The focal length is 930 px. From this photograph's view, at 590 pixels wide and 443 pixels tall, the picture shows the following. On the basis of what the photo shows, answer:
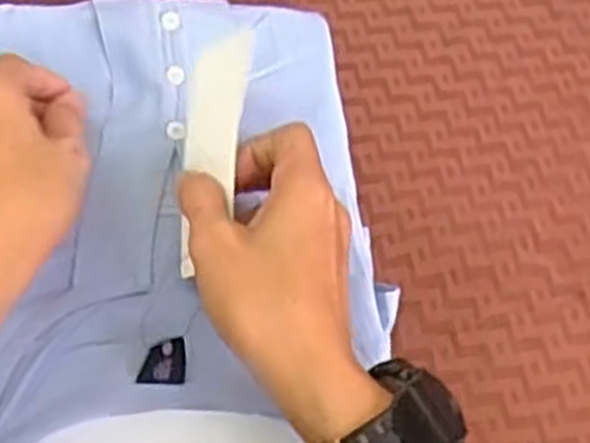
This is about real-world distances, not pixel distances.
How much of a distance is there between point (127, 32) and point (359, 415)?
0.26 m

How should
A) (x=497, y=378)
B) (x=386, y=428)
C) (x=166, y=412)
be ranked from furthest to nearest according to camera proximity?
(x=497, y=378)
(x=166, y=412)
(x=386, y=428)

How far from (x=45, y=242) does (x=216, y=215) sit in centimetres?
7.3

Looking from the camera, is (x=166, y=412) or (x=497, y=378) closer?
(x=166, y=412)

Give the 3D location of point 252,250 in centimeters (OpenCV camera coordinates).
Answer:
(-1.8, 1.2, 38.3)

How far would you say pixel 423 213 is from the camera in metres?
0.54

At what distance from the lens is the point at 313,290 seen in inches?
14.87

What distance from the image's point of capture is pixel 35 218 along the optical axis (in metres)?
0.37

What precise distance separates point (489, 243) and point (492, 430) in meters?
0.11

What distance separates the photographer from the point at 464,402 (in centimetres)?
49.3

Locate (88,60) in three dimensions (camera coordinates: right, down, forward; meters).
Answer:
(-0.114, -0.089, 0.500)

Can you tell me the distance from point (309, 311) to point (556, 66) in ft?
1.01

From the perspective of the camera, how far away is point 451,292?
517mm

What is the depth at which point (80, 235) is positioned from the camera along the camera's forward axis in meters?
0.46

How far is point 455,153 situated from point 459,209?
0.04 m

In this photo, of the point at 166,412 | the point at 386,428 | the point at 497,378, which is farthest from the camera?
the point at 497,378

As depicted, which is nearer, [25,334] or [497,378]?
[25,334]

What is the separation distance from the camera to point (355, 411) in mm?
355

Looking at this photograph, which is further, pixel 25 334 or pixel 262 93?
pixel 262 93

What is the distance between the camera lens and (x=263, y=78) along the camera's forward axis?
52.0 centimetres

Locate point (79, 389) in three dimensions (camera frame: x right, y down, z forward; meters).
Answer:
(-0.102, 0.080, 0.431)

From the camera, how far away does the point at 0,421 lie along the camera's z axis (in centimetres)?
41.7

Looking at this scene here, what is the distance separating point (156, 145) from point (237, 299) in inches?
5.65
